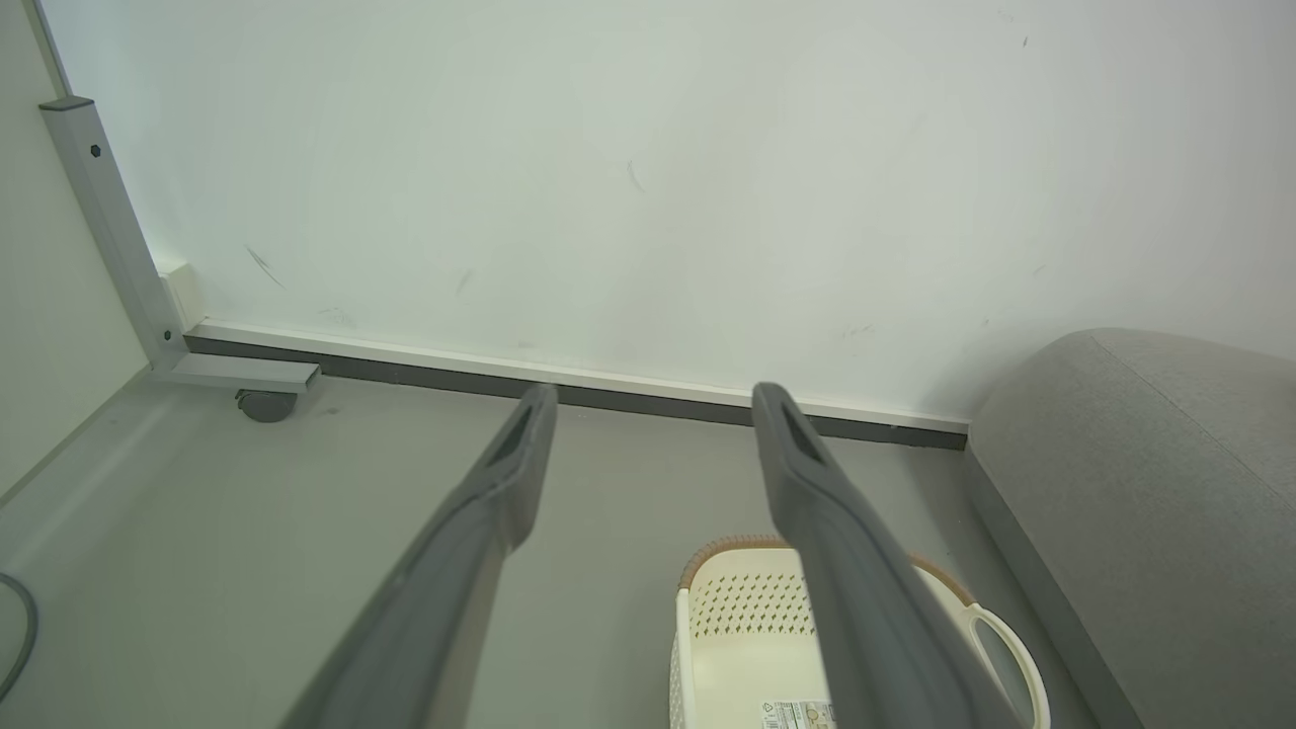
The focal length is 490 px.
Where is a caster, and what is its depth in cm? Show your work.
Pixel: (266, 405)
Edges: (237, 405), (293, 408)
Span in pixels = √((293 − 237)² + (408 − 405)²) = 56 px
True span ≈ 6.7 cm
Distance = focal length × true span ÷ span in pixels = 490 × 6.7 ÷ 56 = 58.6 cm
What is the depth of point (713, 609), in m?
0.508
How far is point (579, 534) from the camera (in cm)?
60.6
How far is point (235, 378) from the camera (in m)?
0.597
